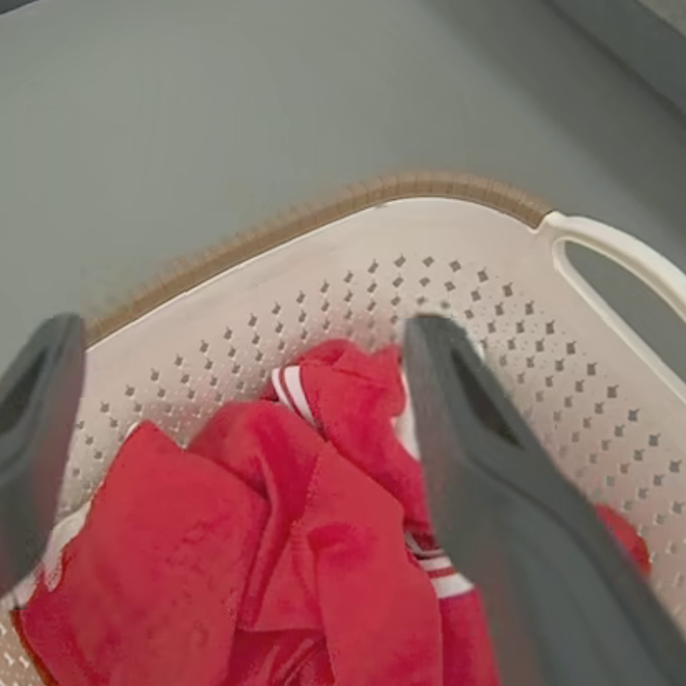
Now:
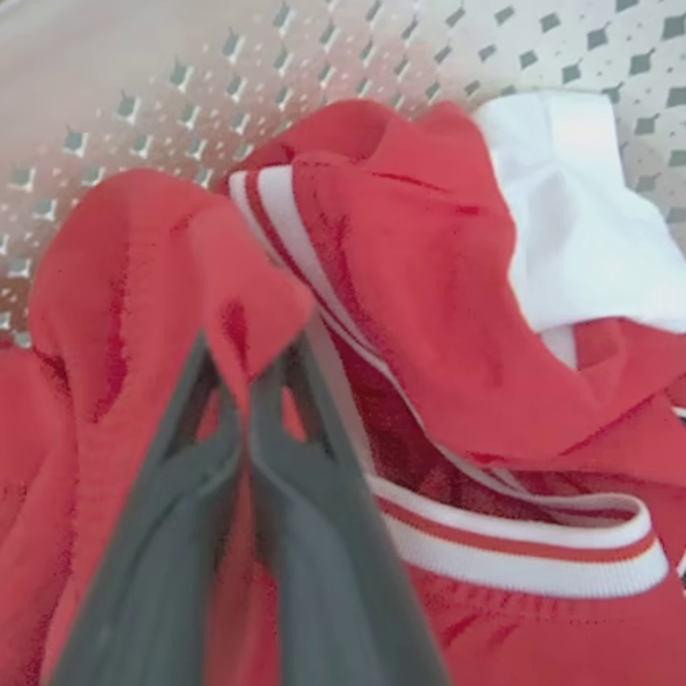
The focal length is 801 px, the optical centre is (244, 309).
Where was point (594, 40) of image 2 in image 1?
[468, 314]
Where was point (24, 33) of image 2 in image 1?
[192, 302]
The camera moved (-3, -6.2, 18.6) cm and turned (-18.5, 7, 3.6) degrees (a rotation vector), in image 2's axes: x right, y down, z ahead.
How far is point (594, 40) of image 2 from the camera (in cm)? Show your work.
Same point in image 1: (468, 314)
Lens distortion: small
Without the rotation = (468, 314) rotated by (18.5, -7, -3.6) degrees = (365, 38)
Disparity in x = 365 - 594 = -229 px
Pixels from centre = 365 - 244 = 121 px
Depth = (focal length * move right - pixels from centre * move ahead) / disparity = (801 * (-3) - 121 * 18.6) / (-229) = (-2403 - 2250.6) / (-229) = -4653.6 / (-229) = 20.3 cm
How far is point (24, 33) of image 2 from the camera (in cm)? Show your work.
Same point in image 1: (192, 302)
Lens distortion: small
Without the rotation = (192, 302) rotated by (18.5, -7, -3.6) degrees = (77, 38)
Disparity in x = 77 - 24 = 53 px
Pixels from centre = 77 - 244 = -167 px
Depth = (focal length * move right - pixels from centre * move ahead) / disparity = (801 * (-3) - (-167) * 18.6) / 53 = (-2403 - (-3106.2)) / 53 = 703.2 / 53 = 13.3 cm
